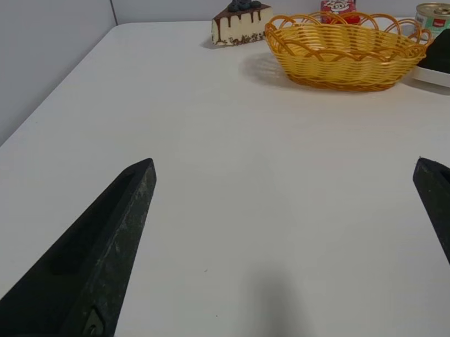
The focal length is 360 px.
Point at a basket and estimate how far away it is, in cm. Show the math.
Location: (337, 55)
Endpoints: (272, 51), (425, 51)
Span in the image = 425 - 272 = 153 px
Actual span ≈ 16.4 cm
Distance from the camera = focal length × actual span / span in the image = 360 × 16.4 / 153 = 38.6 cm
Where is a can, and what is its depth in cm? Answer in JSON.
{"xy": [439, 16], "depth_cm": 48.4}
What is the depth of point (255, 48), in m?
0.50
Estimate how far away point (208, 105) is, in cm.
38.7
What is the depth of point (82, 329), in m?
0.07
